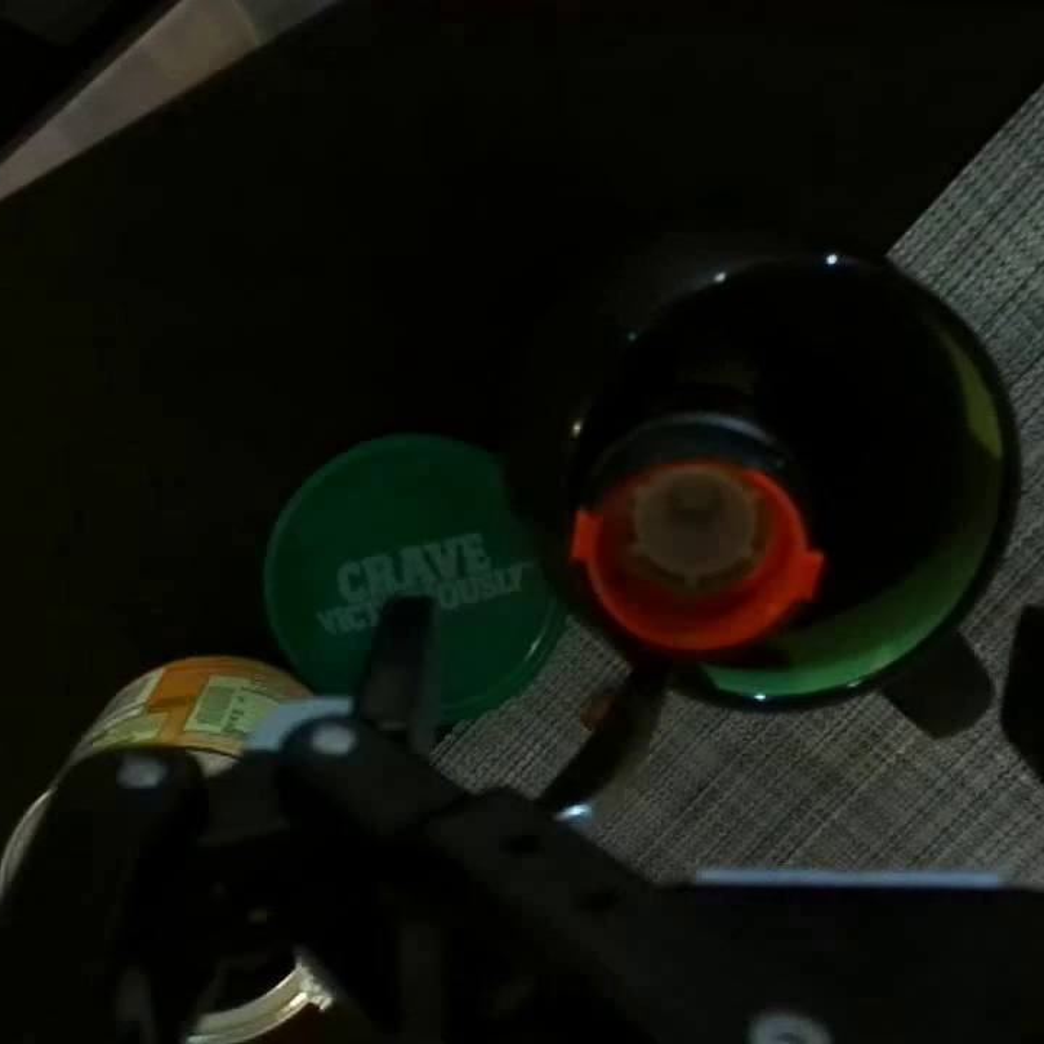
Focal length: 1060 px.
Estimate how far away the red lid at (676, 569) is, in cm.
19.1
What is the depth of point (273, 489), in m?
0.312
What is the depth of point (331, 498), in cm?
31.2
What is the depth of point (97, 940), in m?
0.085
